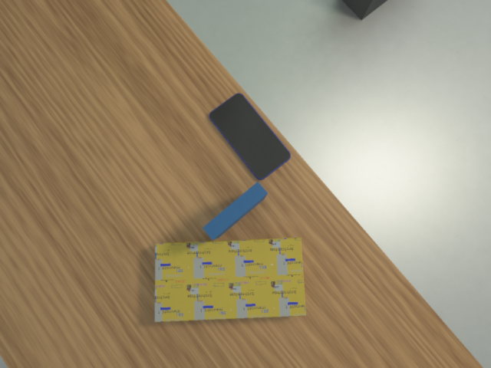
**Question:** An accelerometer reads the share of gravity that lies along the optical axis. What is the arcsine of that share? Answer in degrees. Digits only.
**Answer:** 81

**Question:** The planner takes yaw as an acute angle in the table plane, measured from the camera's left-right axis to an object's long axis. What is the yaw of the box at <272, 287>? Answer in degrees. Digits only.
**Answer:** 2

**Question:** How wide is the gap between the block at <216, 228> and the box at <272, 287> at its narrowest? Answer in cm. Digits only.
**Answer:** 0.4

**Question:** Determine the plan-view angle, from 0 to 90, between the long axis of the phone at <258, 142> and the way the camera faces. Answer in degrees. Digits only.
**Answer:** 36

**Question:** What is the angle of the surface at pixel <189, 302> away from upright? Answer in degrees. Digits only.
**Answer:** 90

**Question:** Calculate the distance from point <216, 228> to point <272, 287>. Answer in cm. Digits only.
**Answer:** 14.0

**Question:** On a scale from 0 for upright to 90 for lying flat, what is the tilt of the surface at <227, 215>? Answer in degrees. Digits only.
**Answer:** 90

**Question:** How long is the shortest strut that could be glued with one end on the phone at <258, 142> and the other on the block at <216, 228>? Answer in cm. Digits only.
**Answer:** 1.8

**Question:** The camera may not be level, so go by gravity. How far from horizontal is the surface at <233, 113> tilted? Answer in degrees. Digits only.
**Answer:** 0

